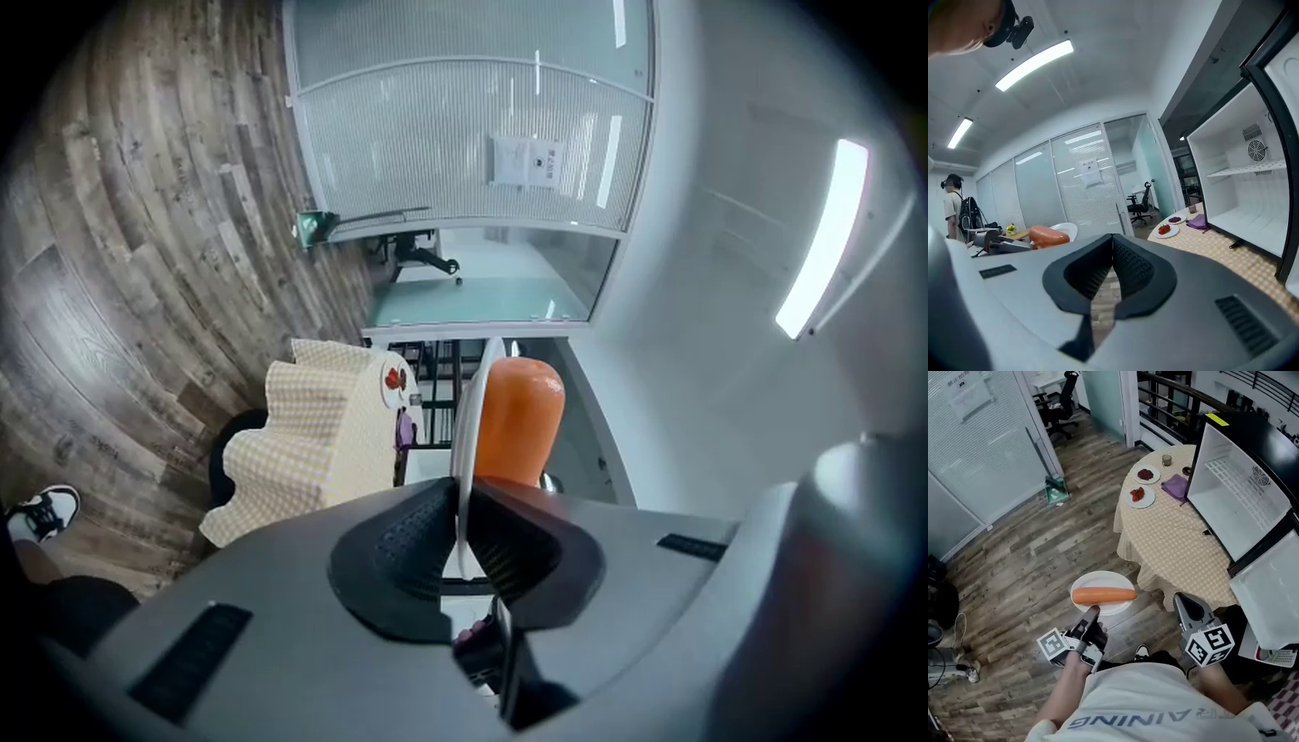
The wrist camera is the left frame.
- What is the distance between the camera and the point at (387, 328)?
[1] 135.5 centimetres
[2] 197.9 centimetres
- [2] 197.9 centimetres
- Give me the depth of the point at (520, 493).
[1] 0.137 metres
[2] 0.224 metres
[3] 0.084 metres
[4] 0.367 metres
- [3] 0.084 metres
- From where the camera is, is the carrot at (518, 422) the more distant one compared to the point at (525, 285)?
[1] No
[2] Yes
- [1] No
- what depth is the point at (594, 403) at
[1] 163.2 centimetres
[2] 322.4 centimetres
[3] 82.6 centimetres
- [1] 163.2 centimetres
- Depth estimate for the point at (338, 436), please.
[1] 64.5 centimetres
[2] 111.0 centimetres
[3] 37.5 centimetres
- [3] 37.5 centimetres
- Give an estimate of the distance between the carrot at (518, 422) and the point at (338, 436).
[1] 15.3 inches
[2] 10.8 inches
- [1] 15.3 inches
